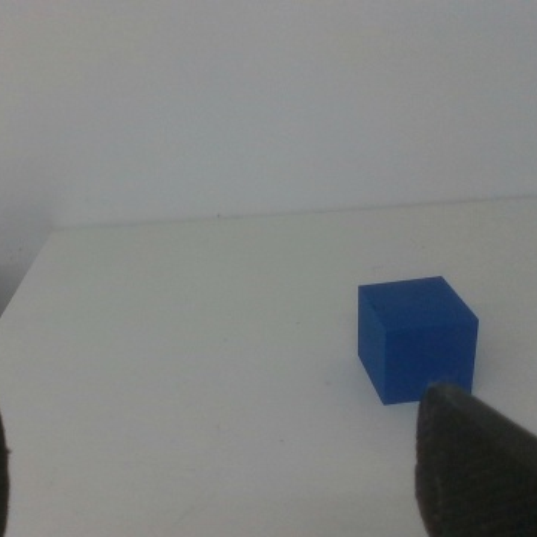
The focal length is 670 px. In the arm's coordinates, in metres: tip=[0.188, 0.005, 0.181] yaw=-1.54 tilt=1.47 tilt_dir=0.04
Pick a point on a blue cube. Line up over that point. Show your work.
Blue cube: at (418, 339)
Where the gripper would land: below the picture
Gap right in the picture ≈ 0.107 m
Gap up in the picture ≈ 0.215 m
Picture right, in the arm's axes = (cos(yaw), sin(yaw)) = (cos(-1.54), sin(-1.54)) = (0.031, -1.000)
Picture up, in the arm's axes = (-sin(yaw), cos(yaw)) = (1.000, 0.031)
Move = gap right · picture right + gap up · picture up = 0.107 · (0.031, -1.000) + 0.215 · (1.000, 0.031) = (0.218, -0.100) m
Goal = tip + move = (0.188, 0.005) + (0.218, -0.100) = (0.406, -0.095) m
Length of the move = √(0.218² + (-0.100)²) = 0.240 m
Lined up to begin with (within 0.02 m)? 0.240 ≥ 0.02, so no
